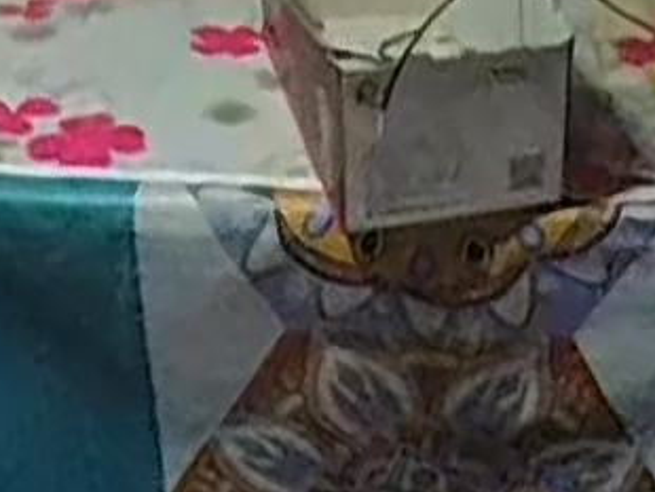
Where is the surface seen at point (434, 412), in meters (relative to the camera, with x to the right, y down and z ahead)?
(0.062, 0.097, 0.860)

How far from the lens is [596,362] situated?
32.83 inches

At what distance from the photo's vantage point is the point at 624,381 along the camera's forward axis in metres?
0.845

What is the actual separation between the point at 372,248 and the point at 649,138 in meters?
0.176

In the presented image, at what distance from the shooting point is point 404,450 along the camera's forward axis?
0.878 metres

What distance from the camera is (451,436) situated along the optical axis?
869mm

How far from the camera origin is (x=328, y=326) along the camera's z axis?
823 millimetres

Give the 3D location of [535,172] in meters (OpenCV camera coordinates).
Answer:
(0.108, -0.038, 0.765)

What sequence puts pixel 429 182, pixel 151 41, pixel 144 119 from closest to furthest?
pixel 429 182
pixel 144 119
pixel 151 41

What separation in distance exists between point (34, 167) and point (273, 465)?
0.232m

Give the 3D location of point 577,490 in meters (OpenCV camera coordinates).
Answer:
(0.150, 0.147, 0.883)

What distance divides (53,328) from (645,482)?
0.360m

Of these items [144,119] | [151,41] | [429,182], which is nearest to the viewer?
[429,182]

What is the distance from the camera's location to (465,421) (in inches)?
33.96

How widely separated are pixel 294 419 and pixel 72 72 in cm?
25.1

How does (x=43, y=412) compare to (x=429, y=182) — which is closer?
(x=429, y=182)

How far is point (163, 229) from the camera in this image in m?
0.786

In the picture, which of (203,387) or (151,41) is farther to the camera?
(151,41)

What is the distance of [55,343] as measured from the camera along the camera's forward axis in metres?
0.841

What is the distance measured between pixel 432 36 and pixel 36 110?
255 mm

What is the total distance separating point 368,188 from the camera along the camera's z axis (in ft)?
2.464

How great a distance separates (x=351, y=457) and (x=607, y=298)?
0.184m

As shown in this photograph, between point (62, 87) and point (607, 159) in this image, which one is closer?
point (607, 159)
